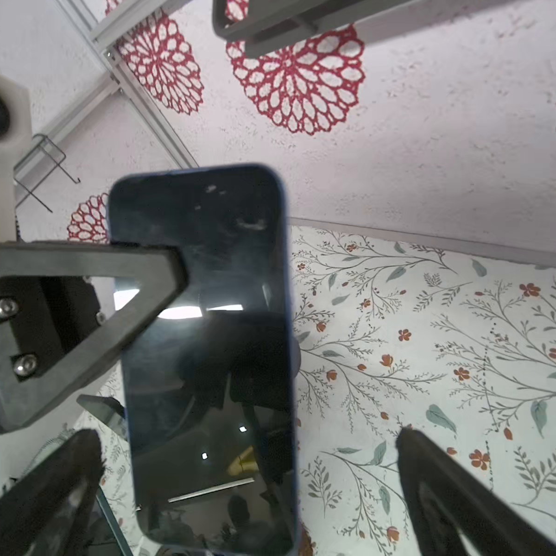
the phone at pixel (208, 381) left-right relation to gripper: left
fingertips to the phone at pixel (208, 381) along approach axis (centimetres): 3.2
